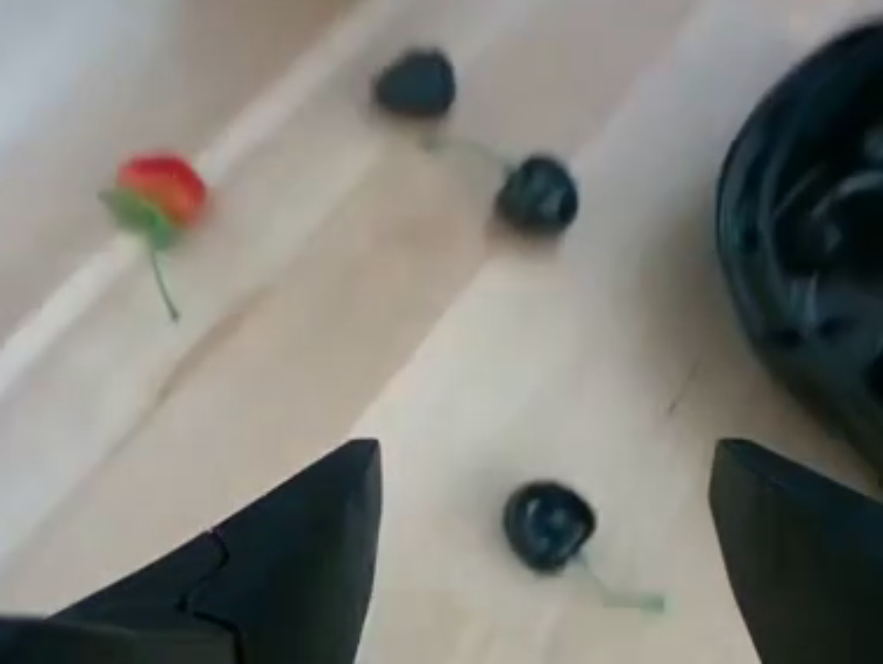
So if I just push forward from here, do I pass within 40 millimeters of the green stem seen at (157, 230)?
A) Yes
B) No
B
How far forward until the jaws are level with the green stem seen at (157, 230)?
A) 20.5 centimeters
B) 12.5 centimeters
B
